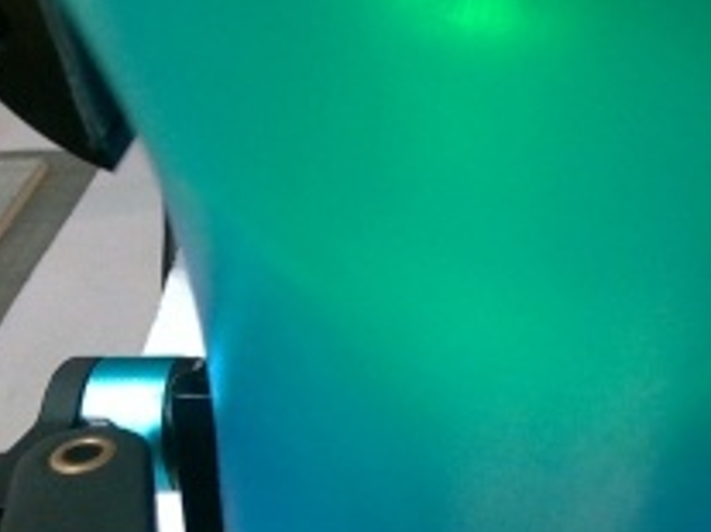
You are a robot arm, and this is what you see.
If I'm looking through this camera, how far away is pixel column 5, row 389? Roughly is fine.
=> 4 ft
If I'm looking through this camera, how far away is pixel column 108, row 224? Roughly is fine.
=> 5 ft
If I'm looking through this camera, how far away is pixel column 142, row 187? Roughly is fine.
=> 6 ft
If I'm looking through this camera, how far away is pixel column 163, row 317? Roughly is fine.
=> 1 ft
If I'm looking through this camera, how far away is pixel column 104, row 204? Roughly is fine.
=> 5 ft
